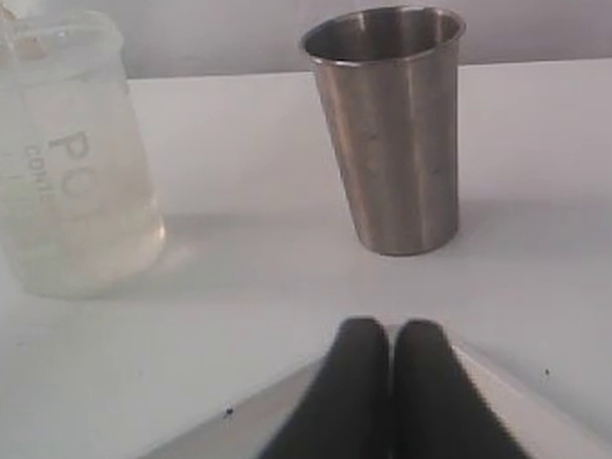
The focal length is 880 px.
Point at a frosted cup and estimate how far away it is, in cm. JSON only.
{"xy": [33, 89], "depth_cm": 44.8}
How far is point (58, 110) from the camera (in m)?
0.46
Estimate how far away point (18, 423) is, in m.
0.42
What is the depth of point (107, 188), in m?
0.49
